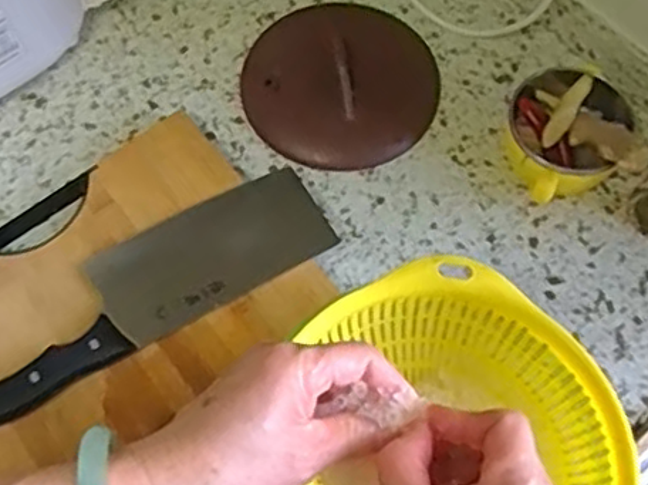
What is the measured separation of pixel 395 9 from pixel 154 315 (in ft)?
1.183

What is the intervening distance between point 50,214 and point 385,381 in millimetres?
362

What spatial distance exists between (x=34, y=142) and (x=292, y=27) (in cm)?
24.6

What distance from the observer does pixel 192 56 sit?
71.4 centimetres

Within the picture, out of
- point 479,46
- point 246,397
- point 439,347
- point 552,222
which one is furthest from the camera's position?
point 479,46

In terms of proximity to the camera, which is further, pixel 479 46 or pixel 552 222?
pixel 479 46

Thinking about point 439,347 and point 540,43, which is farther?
point 540,43

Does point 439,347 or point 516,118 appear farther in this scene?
point 516,118

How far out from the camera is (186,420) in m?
0.363

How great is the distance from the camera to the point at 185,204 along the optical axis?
2.077ft

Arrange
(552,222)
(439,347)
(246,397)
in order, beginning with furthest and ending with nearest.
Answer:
(552,222)
(439,347)
(246,397)

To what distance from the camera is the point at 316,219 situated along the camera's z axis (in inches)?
24.44

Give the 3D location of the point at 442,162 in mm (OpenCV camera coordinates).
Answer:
(99, -67, 675)

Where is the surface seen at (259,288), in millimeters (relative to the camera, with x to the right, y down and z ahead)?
(-48, 34, 603)

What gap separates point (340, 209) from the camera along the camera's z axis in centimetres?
65.4

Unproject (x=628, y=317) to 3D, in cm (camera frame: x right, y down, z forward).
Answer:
(23.0, 5.6, 62.5)

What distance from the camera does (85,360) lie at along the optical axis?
565 millimetres

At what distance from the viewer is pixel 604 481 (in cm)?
49.1

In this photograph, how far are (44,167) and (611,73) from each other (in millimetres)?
492

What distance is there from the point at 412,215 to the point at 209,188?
16.5cm

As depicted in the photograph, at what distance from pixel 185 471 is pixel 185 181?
13.04 inches

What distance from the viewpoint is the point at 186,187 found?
2.090 ft

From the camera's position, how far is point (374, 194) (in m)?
0.662
